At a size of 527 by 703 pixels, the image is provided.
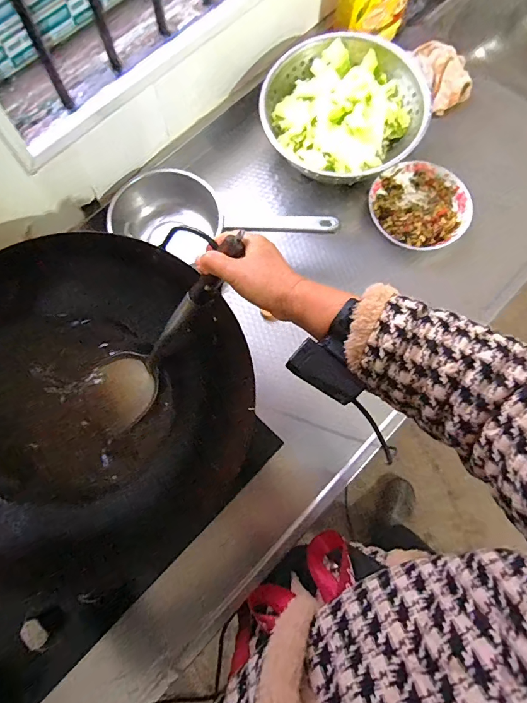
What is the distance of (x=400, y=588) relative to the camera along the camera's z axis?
26.5 cm

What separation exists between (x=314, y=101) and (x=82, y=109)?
14.49 inches

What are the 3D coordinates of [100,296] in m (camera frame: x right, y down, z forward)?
(-0.213, -0.071, 0.524)

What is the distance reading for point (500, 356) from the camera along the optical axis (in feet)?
1.00

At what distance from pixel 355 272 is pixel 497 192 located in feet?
1.15

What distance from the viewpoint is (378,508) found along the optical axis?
1.23 metres

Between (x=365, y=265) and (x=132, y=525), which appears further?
(x=365, y=265)

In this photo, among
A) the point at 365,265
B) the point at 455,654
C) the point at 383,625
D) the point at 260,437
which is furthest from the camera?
the point at 365,265

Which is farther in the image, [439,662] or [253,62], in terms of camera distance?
[253,62]

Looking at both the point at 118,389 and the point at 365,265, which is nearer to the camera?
the point at 118,389

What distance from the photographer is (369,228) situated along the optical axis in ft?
2.40

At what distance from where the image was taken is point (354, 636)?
9.67 inches

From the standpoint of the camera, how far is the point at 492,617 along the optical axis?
206 mm

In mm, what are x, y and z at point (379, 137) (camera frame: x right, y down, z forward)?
(192, -353, 686)

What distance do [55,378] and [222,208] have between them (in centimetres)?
35.4

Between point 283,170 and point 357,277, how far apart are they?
0.816 ft

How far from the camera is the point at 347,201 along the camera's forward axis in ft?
2.43

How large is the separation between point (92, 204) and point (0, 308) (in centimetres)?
23.5

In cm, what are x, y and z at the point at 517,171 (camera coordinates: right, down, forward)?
(48.5, -34.3, 79.5)

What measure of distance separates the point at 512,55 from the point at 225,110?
0.83 metres

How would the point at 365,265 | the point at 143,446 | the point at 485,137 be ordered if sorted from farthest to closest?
the point at 485,137 > the point at 365,265 > the point at 143,446

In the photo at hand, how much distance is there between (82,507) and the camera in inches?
22.33

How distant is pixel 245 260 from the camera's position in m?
0.40
